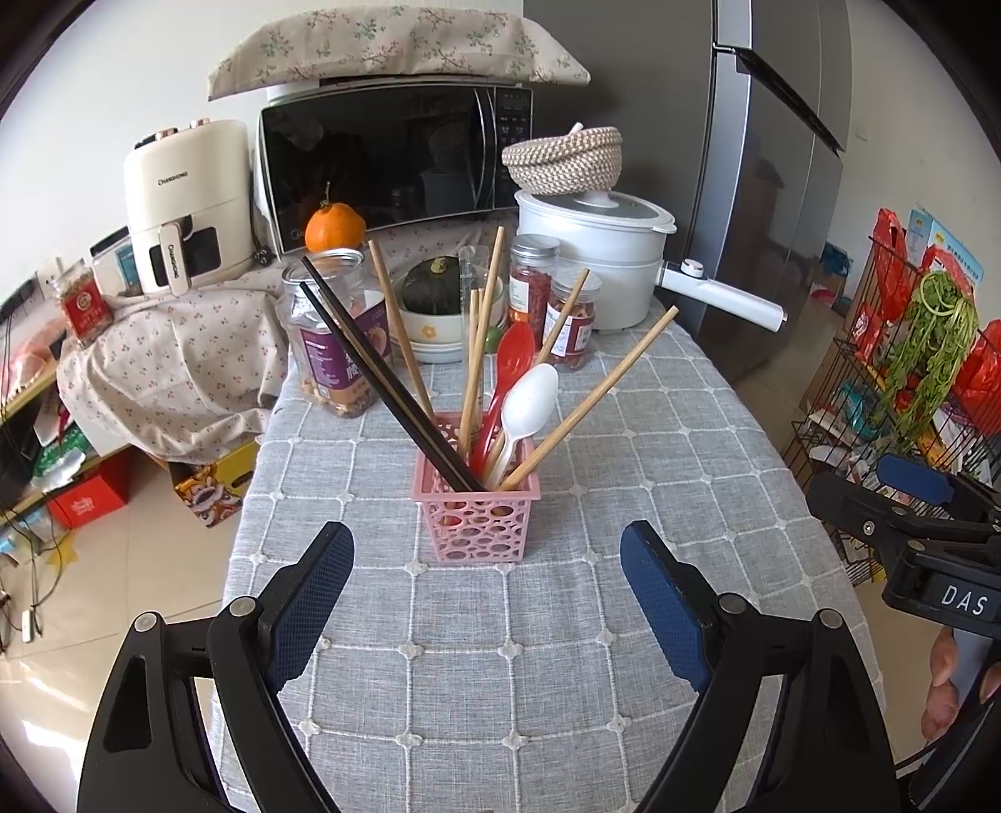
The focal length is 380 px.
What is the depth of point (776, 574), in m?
0.267
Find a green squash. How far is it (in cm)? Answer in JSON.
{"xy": [431, 286], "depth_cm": 44.0}
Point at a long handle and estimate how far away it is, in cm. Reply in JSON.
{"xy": [727, 296], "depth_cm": 46.2}
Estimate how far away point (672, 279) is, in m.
0.494
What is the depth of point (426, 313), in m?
0.447
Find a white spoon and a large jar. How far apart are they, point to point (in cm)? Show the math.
White spoon: pixel (526, 404), depth ~ 25.0 cm
Large jar: pixel (325, 361), depth ~ 35.7 cm
Difference in the image plane ~ 19.5 cm
Depth difference = 35.7 - 25.0 = 10.7 cm
Total distance = sqrt(difference in the image plane**2 + depth difference**2) = sqrt(19.5**2 + 10.7**2) = 22.2 cm
